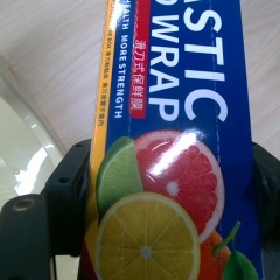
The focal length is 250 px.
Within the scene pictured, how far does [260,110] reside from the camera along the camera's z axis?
1.248 ft

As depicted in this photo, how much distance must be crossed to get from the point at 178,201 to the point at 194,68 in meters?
0.05

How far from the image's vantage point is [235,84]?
0.09m

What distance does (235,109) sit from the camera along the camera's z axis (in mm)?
91

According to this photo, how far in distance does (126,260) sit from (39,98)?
0.32m

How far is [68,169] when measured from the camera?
0.261 feet

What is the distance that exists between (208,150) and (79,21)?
0.34m

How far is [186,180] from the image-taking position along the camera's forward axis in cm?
8.2

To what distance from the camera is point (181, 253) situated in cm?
7.5

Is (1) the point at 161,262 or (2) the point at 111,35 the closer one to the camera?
(1) the point at 161,262

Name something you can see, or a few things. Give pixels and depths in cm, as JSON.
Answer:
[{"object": "box", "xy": [172, 145], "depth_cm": 8.5}]

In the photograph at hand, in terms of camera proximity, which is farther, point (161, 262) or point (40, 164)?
point (40, 164)

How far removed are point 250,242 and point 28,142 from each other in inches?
12.61

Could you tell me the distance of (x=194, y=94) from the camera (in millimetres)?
91

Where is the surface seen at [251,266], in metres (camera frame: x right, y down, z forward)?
(0.033, 0.038, 0.075)

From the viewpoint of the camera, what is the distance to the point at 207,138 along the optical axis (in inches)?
3.42

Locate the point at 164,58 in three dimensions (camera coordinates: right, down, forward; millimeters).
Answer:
(9, -30, 95)

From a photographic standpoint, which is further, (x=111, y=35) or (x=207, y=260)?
(x=111, y=35)
